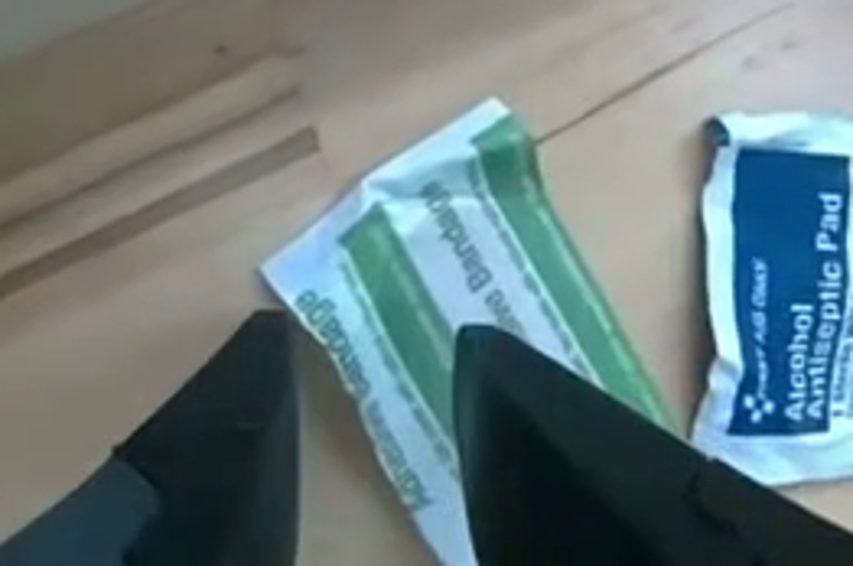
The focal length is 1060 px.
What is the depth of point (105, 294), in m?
0.10
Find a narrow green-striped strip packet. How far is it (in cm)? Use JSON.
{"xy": [434, 255], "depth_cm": 10.8}
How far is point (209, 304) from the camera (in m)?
0.10
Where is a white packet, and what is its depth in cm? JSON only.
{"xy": [825, 206], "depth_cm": 13.2}
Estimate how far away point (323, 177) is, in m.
0.10
